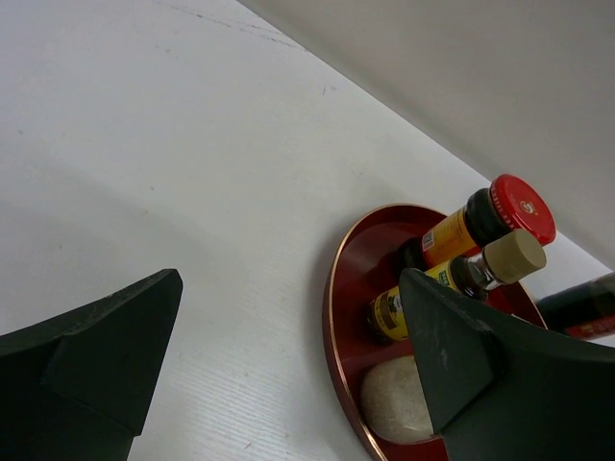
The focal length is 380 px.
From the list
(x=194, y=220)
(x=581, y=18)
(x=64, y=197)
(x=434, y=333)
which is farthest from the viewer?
(x=581, y=18)

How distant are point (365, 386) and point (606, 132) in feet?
1.719

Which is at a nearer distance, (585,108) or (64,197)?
(64,197)

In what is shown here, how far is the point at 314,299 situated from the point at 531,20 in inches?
17.44

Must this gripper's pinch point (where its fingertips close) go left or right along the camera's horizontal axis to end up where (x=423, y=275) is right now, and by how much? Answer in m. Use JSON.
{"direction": "right", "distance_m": 0.048}

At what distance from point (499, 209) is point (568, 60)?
0.342m

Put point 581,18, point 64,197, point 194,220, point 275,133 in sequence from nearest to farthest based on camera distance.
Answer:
point 64,197 < point 194,220 < point 275,133 < point 581,18

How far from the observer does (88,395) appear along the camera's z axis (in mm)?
88

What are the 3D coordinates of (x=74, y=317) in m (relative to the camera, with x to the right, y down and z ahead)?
(-0.057, 0.021, 0.094)

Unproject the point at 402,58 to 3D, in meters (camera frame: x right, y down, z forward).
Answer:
(0.147, -0.258, 0.539)

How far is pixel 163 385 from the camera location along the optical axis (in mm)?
240

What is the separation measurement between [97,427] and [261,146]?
0.329 meters

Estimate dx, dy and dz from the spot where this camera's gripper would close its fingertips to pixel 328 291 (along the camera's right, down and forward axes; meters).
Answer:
(0.028, 0.029, 0.160)

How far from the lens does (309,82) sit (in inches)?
19.33

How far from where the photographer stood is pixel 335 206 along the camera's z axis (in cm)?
39.8

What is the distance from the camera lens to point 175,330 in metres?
0.260

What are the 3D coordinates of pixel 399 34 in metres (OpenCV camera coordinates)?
(0.137, -0.280, 0.516)

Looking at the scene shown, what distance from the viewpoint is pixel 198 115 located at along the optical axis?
368mm

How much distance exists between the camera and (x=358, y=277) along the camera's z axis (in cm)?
35.9

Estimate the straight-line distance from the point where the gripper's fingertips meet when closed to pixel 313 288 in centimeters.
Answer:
18.6

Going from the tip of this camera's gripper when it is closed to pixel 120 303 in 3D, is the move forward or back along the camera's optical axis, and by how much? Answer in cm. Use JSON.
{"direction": "back", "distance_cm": 4.4}

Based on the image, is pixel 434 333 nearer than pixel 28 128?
Yes

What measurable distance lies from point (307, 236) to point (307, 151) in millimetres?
113

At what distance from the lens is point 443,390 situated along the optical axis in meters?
0.105

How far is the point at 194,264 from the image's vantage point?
0.290m

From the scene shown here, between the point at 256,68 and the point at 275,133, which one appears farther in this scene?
the point at 256,68

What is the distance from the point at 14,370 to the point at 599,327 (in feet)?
1.751
